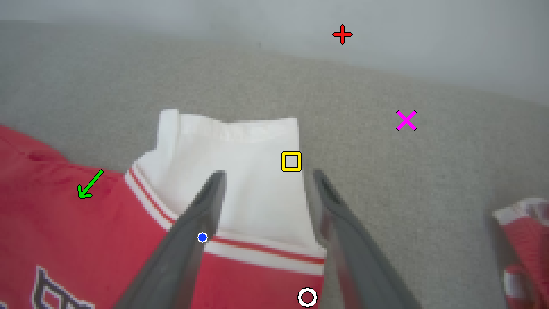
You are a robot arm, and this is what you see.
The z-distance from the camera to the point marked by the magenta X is 20.4 cm.
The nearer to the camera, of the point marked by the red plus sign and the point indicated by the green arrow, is the point indicated by the green arrow.
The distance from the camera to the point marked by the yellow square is 17.4 cm.
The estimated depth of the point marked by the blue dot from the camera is 8.0 cm.
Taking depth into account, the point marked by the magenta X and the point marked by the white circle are 18.3 cm apart.
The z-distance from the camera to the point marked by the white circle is 12.8 cm.
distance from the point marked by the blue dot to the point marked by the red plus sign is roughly 38.1 cm
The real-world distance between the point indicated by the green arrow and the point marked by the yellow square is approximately 17.2 cm.
